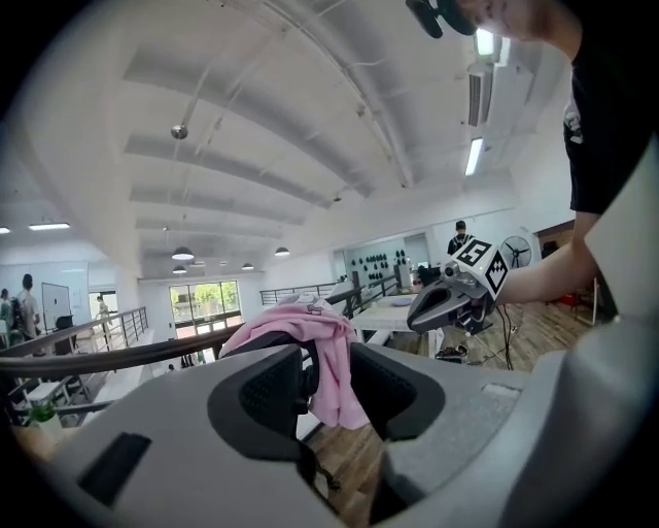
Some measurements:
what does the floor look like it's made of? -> It looks like wood or wood-effect planks.
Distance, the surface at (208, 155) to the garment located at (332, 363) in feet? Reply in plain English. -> Straight line: 12.4 ft.
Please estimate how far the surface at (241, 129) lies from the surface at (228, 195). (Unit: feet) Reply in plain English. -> Estimated: 7.3 ft.
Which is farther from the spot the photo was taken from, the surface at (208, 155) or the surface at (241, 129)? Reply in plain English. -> Farther: the surface at (208, 155)
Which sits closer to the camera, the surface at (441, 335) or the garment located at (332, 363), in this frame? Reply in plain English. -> Looks like the garment located at (332, 363).
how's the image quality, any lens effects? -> Strong fisheye distortion, dark corners, slightly soft
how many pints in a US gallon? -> 8 pints
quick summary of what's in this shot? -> A fisheye view from a gripper holding a pink cloth in a large white room with railings, while a person at the right holds another gripper device with black-and-white markers on it.
